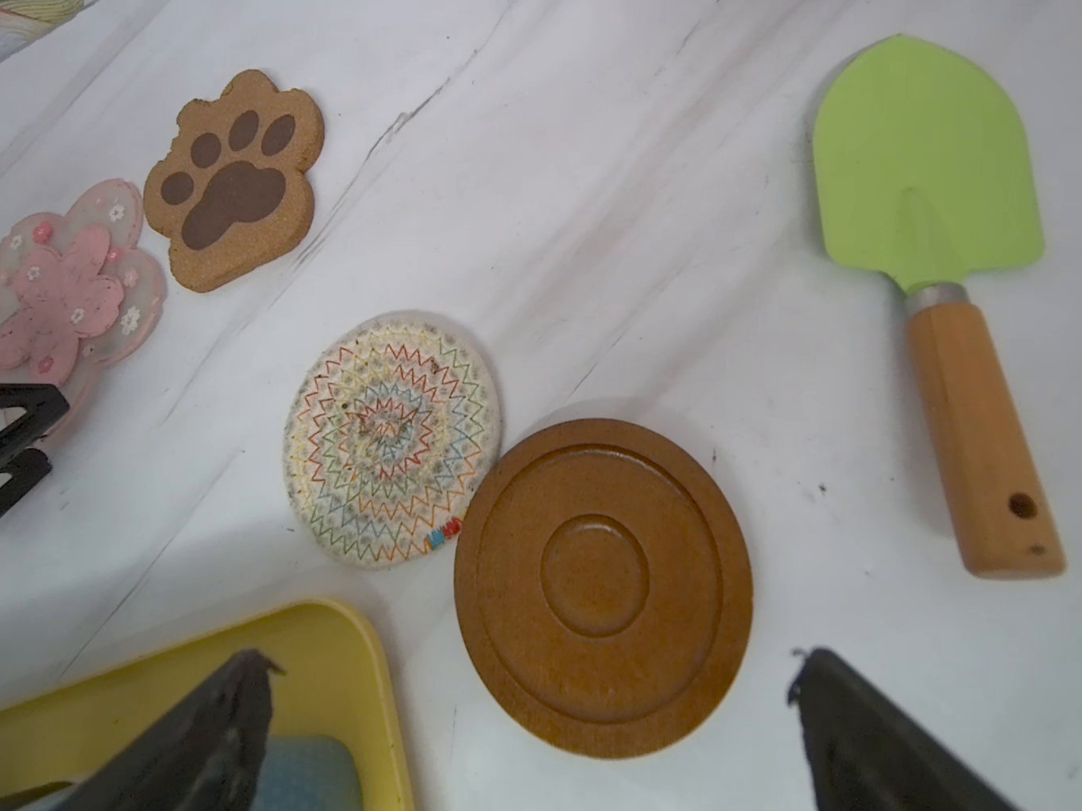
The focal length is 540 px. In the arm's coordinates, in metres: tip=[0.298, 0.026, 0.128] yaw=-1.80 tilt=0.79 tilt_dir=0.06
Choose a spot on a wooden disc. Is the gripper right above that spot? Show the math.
Wooden disc: pixel (602, 585)
Going straight down, the gripper lands at: (605, 607)
Offset right in the image ≈ -0.001 m
Offset up in the image ≈ 0.008 m
Image right, in the arm's axes = (cos(yaw), sin(yaw)) = (cos(-1.80), sin(-1.80)) = (-0.227, -0.974)
Image up, in the arm's axes = (-sin(yaw), cos(yaw)) = (0.974, -0.227)
Move = offset right × image right + offset up × image up = -0.001 × (-0.227, -0.974) + 0.008 × (0.974, -0.227) = (0.008, -0.001) m
New position = tip + move = (0.298, 0.026) + (0.008, -0.001) = (0.306, 0.025) m
Length of the move = √(0.008² + (-0.001)²) = 0.008 m
Lined up (within 0.02 m)? 0.008 < 0.02, so yes
